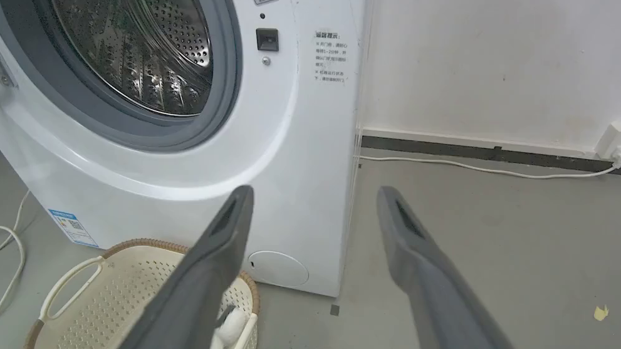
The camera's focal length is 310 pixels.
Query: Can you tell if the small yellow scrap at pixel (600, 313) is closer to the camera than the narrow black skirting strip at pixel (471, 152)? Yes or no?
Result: Yes.
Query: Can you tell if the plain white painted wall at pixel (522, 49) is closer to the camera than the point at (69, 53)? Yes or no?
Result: No.
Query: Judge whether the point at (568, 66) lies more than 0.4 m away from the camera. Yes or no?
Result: Yes.
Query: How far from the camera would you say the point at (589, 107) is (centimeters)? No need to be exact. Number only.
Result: 76
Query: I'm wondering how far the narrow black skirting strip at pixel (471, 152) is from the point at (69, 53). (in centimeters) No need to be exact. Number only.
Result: 95
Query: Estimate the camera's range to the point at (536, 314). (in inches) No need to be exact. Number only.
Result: 22
